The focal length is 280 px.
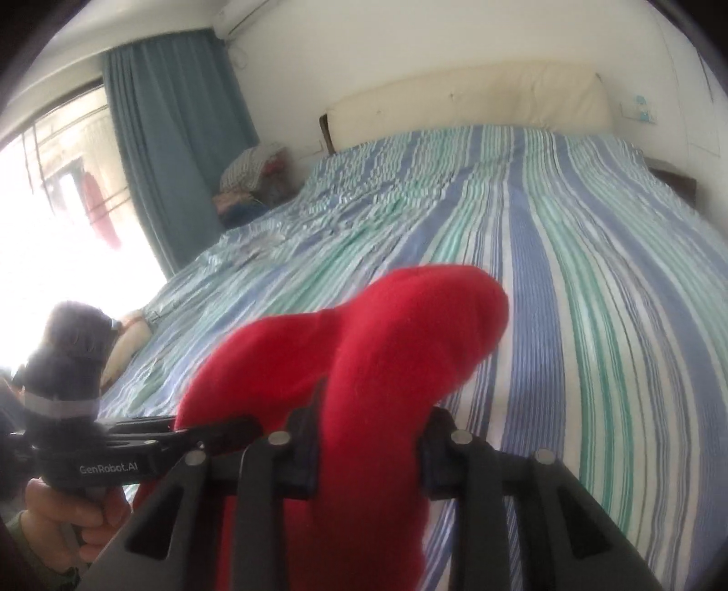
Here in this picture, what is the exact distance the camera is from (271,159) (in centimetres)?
178.3

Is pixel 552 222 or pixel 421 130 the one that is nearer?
pixel 552 222

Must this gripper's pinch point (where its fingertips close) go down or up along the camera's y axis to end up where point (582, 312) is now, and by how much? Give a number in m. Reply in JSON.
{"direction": "up", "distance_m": 0.036}

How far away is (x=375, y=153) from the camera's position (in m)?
1.25

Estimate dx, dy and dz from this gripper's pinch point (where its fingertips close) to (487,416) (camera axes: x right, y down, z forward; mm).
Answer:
(97, 48, 70)

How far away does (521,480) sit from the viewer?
6.1cm

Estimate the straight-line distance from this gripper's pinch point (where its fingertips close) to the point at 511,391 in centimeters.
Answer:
14.9

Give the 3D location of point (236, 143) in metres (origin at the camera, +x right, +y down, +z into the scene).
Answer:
(-1.048, -1.352, 1.791)

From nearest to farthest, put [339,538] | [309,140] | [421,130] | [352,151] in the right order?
[339,538] < [421,130] < [352,151] < [309,140]

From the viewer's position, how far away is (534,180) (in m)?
0.68

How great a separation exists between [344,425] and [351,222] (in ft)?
2.36

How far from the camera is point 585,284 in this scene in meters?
0.26

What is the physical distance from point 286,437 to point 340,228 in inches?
27.41

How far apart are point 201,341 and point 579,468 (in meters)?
0.57

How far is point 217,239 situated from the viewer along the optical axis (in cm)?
167.2

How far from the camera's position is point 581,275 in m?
0.28

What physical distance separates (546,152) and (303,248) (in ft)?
3.19

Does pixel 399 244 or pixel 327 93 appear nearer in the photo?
pixel 399 244

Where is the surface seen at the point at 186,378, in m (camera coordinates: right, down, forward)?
(-0.288, 0.108, 0.374)

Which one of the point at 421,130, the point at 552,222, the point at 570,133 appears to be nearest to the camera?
the point at 552,222

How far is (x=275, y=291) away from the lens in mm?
520

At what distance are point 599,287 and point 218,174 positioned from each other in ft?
7.47

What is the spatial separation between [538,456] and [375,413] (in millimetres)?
54

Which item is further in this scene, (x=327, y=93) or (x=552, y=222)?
(x=327, y=93)

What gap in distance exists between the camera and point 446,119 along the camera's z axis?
1.10 meters

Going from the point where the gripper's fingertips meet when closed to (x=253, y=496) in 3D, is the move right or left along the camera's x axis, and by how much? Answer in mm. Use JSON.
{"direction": "left", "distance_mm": 28}

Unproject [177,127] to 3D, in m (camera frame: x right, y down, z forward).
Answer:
(-1.312, -1.284, 1.295)
